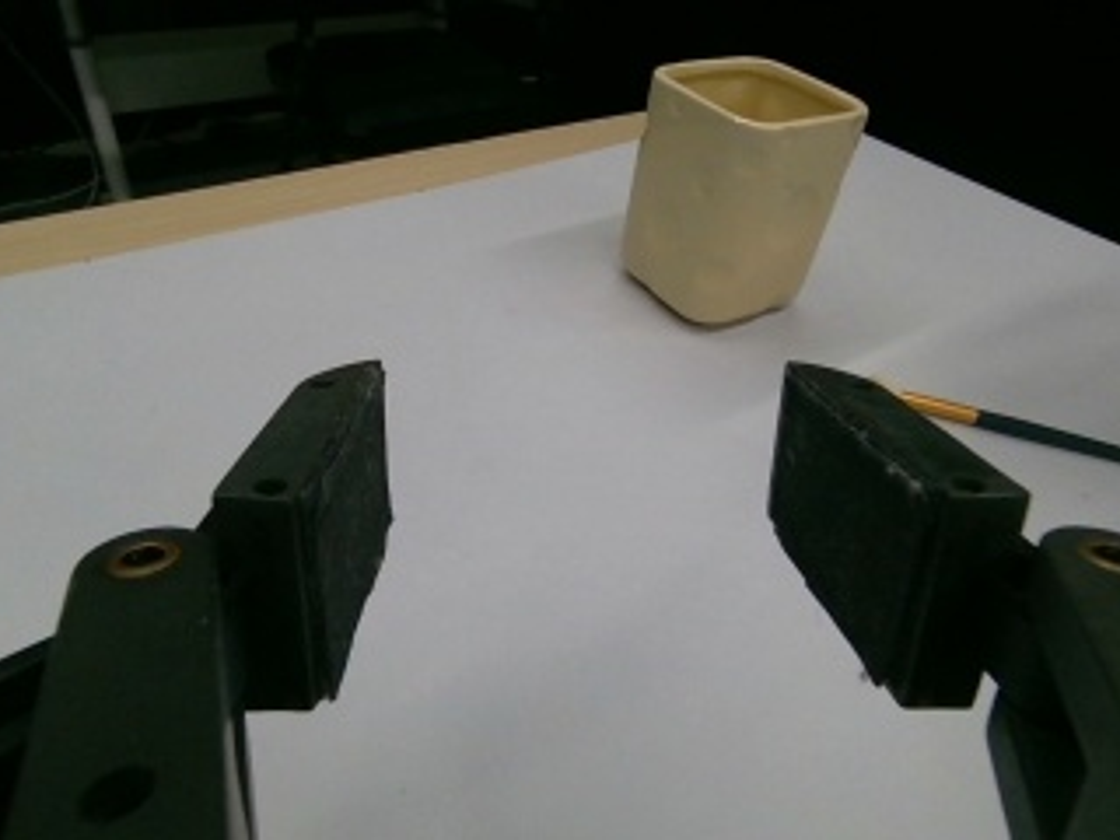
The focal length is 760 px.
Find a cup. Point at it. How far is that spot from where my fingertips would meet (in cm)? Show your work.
Where the fingertips would meet: at (600, 434), depth ≈ 11.2 cm
Cup: at (743, 183), depth ≈ 33.9 cm
Forward = object depth − fingertip depth = 33.9 − 11.2 = 22.7 cm
Right of the fingertips ≈ 8.5 cm
Down from the fingertips ≈ -10.8 cm
Distance = √(forward² + right² + down²) = √(22.7² + 8.5² + (-10.8)²) = 26.5 cm
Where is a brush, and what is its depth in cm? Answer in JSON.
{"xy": [1062, 435], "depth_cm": 34.9}
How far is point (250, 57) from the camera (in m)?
1.675
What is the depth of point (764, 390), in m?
0.364
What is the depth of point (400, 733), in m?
0.224
